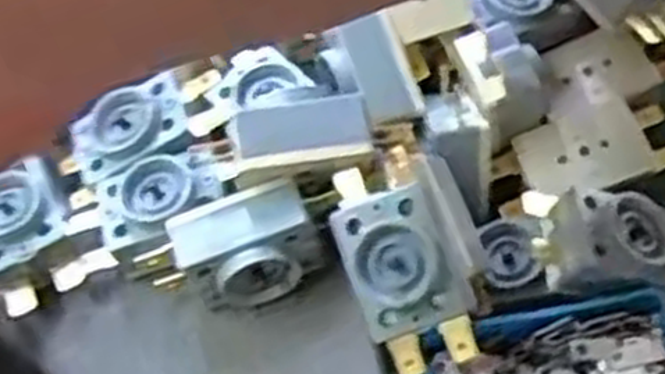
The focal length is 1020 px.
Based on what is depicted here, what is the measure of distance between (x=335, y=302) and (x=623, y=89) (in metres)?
0.118

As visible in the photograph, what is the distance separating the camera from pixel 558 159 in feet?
1.036

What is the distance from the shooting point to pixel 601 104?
32.5cm

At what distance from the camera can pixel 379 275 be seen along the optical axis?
0.272 meters

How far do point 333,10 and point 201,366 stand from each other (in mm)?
126

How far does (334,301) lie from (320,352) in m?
0.016

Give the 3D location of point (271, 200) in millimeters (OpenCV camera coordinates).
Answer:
(-17, 4, 282)

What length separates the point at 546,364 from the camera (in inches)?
11.26

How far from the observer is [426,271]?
0.270 metres

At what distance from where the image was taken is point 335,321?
0.291 m

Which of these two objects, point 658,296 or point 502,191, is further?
point 502,191

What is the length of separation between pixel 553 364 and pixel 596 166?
0.211 ft

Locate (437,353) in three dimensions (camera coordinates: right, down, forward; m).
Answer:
(0.030, 0.047, 0.291)

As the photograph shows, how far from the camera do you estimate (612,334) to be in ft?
0.927

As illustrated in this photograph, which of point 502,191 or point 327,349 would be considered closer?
point 327,349

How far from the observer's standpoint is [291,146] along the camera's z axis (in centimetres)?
27.5

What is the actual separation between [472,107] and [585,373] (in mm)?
85

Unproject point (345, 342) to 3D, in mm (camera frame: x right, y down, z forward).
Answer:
(4, 43, 286)

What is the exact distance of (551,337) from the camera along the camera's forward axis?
28.7cm

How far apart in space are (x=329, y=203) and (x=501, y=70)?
6.8 centimetres
